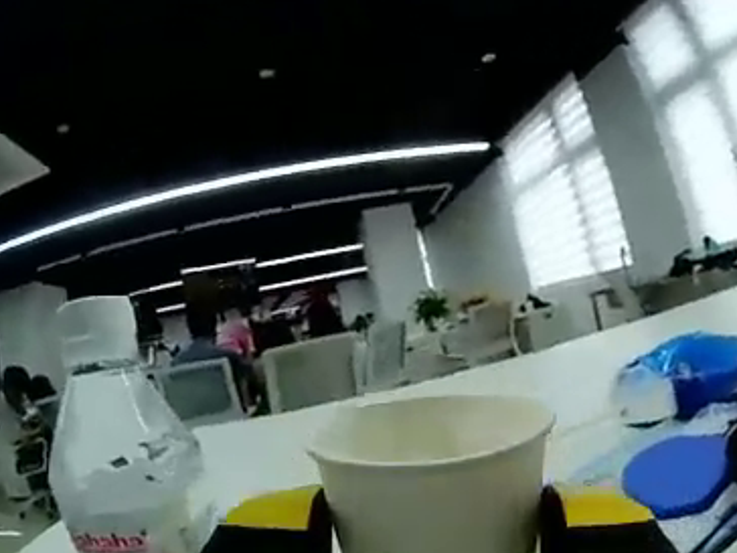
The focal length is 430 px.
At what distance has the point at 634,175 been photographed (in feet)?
9.095

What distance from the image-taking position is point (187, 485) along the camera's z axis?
0.121m

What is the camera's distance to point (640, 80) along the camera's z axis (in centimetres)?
247.9

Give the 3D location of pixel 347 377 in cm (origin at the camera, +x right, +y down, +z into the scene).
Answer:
(-10.8, 47.2, 196.9)

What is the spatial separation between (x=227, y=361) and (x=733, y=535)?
2.427 metres

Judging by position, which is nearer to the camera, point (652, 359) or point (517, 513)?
point (517, 513)

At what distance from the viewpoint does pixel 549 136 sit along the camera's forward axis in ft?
12.890

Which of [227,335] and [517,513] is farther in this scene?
[227,335]

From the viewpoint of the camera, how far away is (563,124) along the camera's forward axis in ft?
12.011

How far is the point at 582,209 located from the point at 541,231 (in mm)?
798

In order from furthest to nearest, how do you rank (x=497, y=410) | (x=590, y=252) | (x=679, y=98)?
(x=590, y=252), (x=679, y=98), (x=497, y=410)

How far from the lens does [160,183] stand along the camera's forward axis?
4217 millimetres

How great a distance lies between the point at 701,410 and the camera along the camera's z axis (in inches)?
10.61

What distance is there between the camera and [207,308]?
3.232 meters

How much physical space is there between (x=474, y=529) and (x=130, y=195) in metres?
4.948

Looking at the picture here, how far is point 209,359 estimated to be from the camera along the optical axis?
7.458 ft

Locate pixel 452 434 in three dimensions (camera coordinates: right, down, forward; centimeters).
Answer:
(2.6, 5.1, 12.8)

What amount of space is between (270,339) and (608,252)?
287.0cm

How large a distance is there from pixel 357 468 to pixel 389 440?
0.044m

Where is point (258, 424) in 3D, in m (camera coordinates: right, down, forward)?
(-0.248, 0.313, 0.866)

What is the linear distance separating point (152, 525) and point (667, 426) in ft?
1.181

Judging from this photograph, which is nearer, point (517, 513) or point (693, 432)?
point (517, 513)

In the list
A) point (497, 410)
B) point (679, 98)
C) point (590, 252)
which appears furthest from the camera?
point (590, 252)
